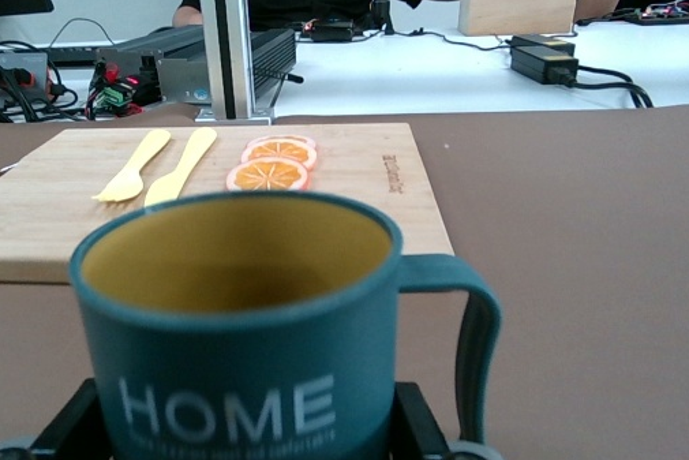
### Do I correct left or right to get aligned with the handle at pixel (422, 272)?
I'm going with right.

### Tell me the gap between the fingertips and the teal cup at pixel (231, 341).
About 0.082 metres from the teal cup at pixel (231, 341).

